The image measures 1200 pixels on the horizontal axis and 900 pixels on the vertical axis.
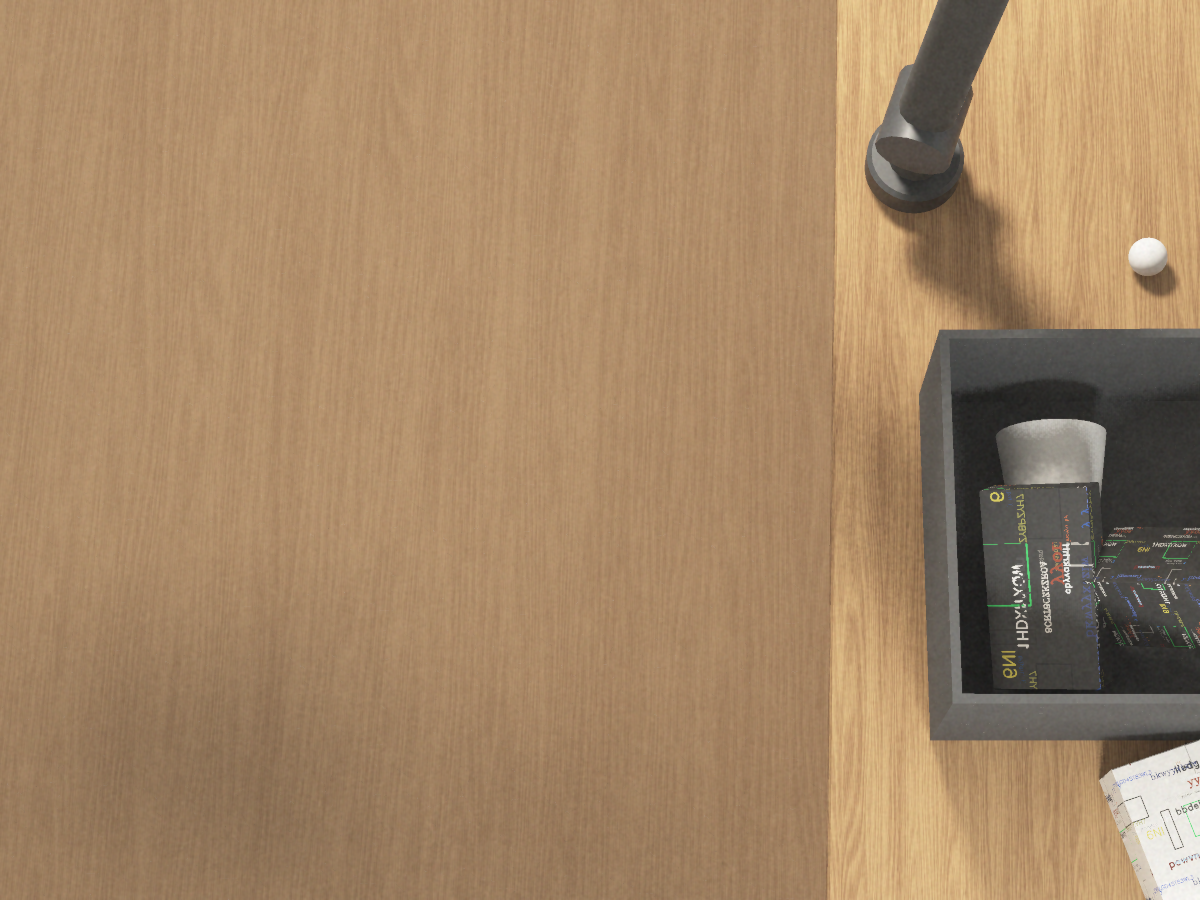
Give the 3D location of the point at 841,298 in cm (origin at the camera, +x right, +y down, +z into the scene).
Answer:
(21.1, -13.2, 208.0)

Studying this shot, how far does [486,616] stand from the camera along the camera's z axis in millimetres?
2841

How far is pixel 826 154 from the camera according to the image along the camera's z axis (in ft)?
9.82

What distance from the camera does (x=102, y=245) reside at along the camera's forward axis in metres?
2.99

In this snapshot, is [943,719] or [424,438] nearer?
[943,719]

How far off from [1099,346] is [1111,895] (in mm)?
445

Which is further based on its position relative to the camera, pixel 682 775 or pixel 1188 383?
pixel 682 775

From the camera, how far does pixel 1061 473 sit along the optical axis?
1938 millimetres

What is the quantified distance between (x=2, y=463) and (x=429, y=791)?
669mm

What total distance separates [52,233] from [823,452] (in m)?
1.01

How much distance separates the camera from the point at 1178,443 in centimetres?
202.9

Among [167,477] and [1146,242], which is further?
[167,477]

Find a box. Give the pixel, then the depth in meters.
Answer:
[1044,586], 1.900 meters

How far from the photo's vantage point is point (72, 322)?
2964 mm

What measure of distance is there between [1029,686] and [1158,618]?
0.12m

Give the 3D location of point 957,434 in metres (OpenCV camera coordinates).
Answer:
(0.306, -0.013, 2.038)

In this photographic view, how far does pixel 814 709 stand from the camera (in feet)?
9.18

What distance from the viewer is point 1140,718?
186.2 cm
